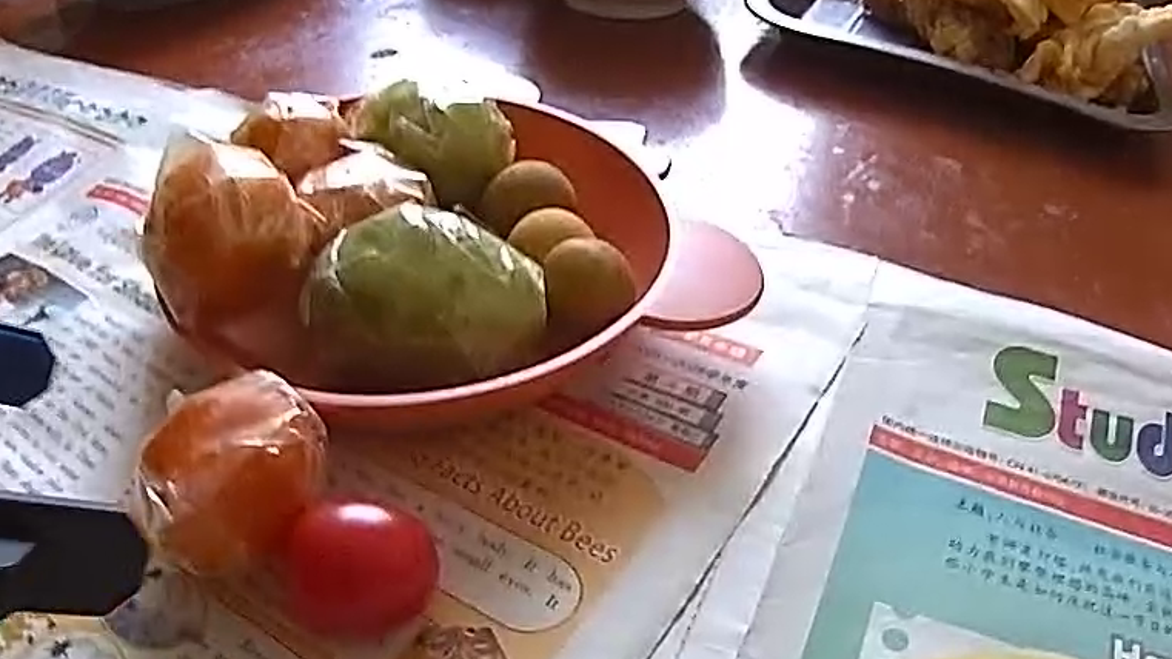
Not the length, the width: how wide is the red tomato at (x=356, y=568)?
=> Close to 0.030 metres.
